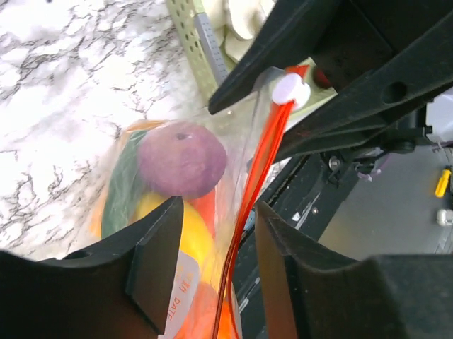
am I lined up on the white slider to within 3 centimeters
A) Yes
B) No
B
